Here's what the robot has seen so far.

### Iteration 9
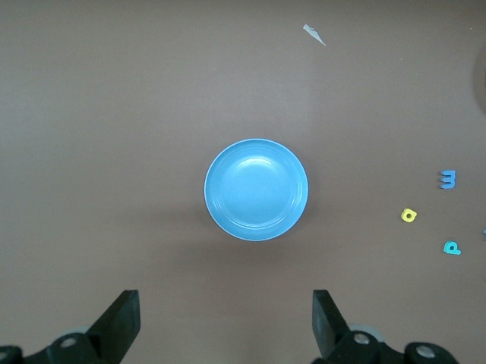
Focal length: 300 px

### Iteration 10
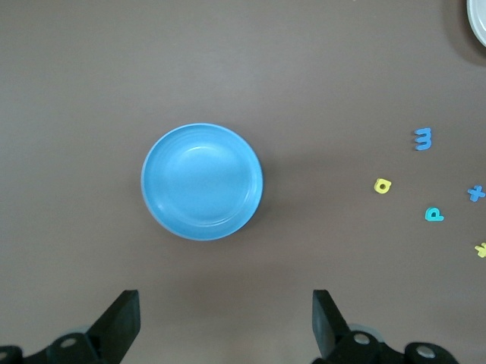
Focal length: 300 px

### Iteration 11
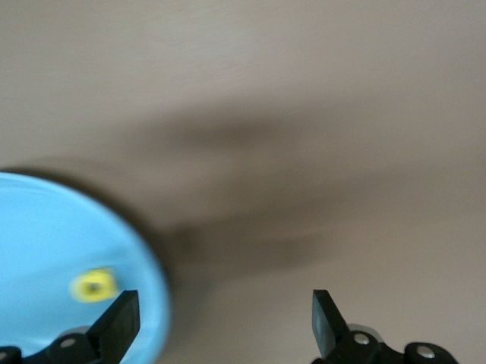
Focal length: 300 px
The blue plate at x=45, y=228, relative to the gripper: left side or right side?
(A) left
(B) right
(A)
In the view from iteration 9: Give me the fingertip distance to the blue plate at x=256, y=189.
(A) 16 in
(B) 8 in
(A)
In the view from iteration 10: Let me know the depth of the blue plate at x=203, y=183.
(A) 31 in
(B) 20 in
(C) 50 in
(B)
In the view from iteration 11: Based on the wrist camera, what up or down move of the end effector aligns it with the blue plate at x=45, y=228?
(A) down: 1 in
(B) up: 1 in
(B)
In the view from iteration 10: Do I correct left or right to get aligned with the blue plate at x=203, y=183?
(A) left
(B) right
(A)
